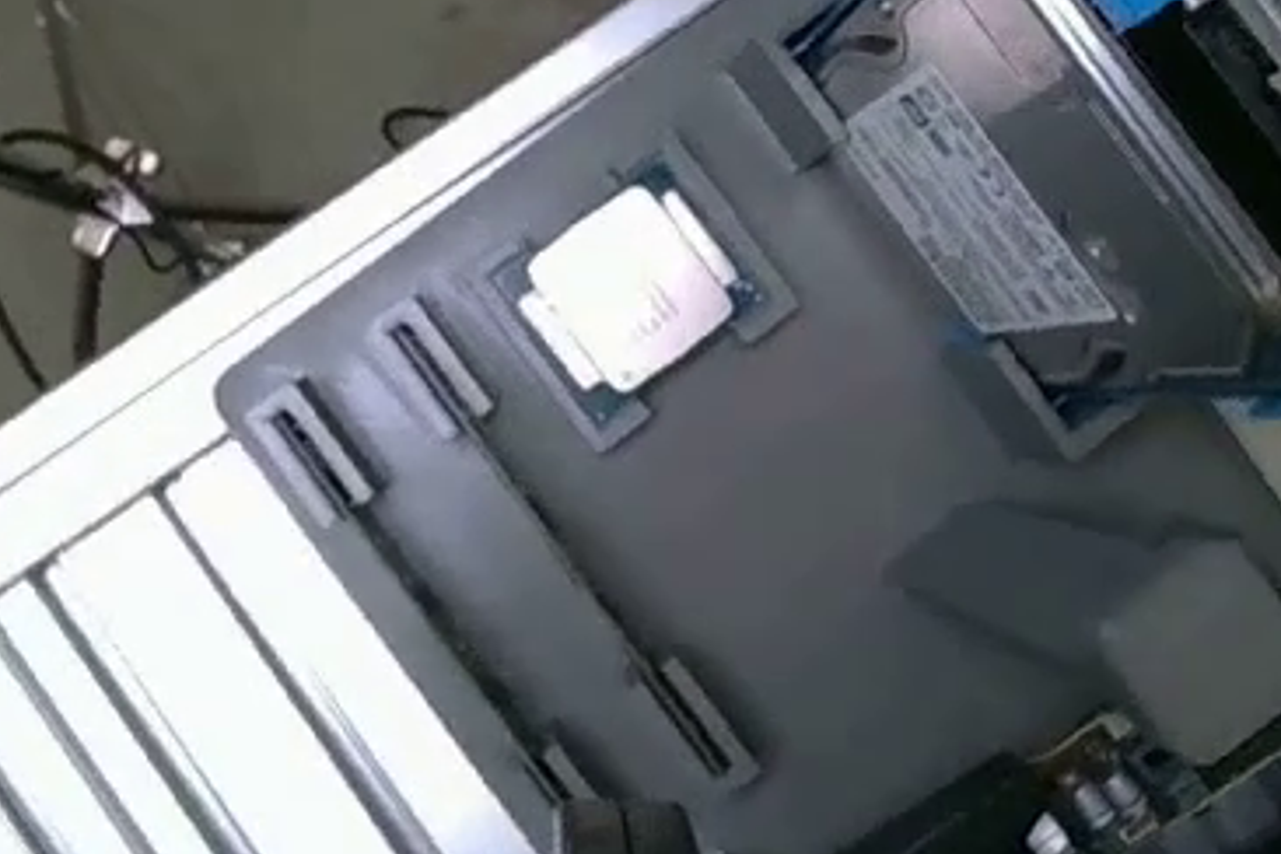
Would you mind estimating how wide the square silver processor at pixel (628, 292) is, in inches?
2.0 in
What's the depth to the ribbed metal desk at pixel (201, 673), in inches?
14.4 in
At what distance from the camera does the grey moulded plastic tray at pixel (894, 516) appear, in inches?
14.2 in
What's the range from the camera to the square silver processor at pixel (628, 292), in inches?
13.7 in
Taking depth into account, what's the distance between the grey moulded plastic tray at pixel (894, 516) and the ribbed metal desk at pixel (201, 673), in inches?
7.4 in
